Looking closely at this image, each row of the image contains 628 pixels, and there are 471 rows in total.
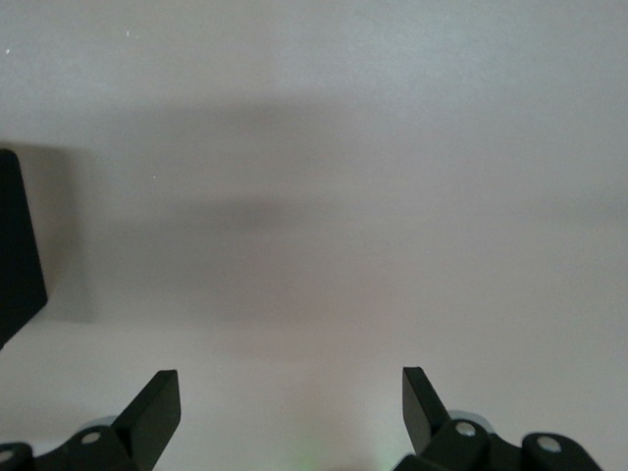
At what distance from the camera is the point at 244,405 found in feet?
1.943

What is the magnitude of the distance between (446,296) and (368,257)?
119 mm

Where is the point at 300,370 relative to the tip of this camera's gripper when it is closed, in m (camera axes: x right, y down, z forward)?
(-0.012, 0.137, 0.395)

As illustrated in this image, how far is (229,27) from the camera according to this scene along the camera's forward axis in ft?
1.280

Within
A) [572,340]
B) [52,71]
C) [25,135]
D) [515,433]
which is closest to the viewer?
[52,71]

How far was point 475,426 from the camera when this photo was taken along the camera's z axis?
0.104 metres

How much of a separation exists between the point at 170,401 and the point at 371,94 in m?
0.360

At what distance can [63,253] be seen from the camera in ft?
1.660

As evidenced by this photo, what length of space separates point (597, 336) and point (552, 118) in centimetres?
30.6

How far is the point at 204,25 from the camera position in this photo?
1.280ft

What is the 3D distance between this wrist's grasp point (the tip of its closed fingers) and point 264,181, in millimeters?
317

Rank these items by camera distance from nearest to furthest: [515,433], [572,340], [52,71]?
[52,71] < [572,340] < [515,433]

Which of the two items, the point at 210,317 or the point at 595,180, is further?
the point at 210,317

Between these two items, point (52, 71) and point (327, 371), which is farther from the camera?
point (327, 371)

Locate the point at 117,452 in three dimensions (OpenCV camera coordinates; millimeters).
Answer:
(-51, 55, 96)

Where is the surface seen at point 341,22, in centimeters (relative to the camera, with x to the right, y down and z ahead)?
(2.6, -21.8, 38.2)

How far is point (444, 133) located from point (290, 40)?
19.3 cm

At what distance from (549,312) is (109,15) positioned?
627mm

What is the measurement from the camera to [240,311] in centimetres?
52.4

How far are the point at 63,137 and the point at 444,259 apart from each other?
0.483 meters

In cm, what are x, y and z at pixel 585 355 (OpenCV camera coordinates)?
(37.2, 16.4, 52.0)

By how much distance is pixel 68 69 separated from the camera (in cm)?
41.4

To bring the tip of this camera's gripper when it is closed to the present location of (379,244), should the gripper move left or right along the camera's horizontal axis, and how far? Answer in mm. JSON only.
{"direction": "right", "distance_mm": 89}

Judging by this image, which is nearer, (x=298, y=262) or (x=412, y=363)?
(x=298, y=262)

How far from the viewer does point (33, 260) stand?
493 mm

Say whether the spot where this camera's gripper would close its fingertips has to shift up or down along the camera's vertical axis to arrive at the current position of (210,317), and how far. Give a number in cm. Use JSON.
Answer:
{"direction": "down", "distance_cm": 5.3}

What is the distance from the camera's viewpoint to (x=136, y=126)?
0.434 metres
